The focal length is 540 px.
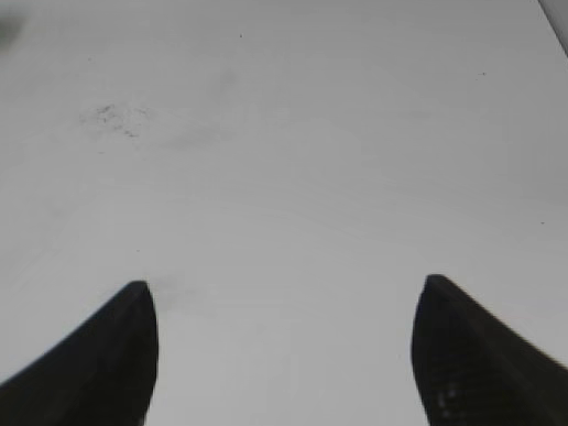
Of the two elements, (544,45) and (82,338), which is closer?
(82,338)

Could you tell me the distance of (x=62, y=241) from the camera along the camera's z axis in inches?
15.70

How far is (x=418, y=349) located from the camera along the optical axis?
0.388 ft

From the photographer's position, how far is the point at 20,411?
0.234 ft

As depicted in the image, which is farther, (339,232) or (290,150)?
(290,150)

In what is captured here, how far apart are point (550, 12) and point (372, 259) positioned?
1.234 ft

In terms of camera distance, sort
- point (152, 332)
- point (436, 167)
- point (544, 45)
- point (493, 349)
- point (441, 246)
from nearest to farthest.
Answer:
point (493, 349) < point (152, 332) < point (441, 246) < point (436, 167) < point (544, 45)

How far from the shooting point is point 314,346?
346 millimetres

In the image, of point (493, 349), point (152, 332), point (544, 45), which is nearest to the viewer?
point (493, 349)

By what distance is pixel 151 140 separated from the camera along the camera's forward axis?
0.46 m

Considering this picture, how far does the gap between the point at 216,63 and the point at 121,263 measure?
0.755ft

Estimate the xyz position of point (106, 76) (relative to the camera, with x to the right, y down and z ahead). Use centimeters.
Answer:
(-16.7, -12.8, 51.2)

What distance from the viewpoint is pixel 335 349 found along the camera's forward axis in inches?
13.56

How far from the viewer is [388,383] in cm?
33.1

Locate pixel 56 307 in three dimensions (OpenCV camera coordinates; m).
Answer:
(-0.152, 0.063, 0.367)

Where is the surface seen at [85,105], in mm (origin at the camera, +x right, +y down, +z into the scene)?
(-178, -97, 489)

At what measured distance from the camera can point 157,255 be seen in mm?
390

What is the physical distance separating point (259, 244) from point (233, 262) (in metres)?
0.02

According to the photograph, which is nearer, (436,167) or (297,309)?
(297,309)

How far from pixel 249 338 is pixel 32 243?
0.18 m

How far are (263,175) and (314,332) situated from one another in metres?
0.14

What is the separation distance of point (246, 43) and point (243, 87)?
2.63 inches

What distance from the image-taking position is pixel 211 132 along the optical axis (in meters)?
0.46
